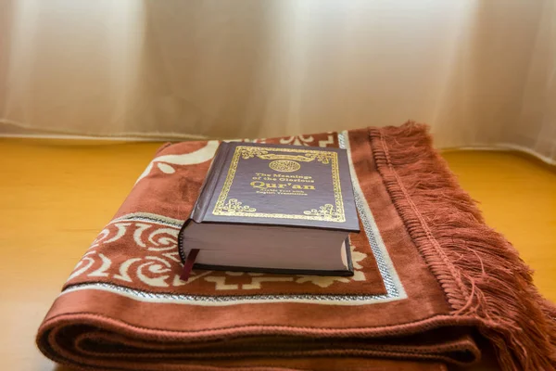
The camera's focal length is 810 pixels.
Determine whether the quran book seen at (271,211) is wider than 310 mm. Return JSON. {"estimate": false}
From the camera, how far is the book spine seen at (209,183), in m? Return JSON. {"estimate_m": 0.663}
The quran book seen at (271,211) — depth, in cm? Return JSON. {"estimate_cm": 61.4}
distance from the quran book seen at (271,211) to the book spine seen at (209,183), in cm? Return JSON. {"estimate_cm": 7.5}
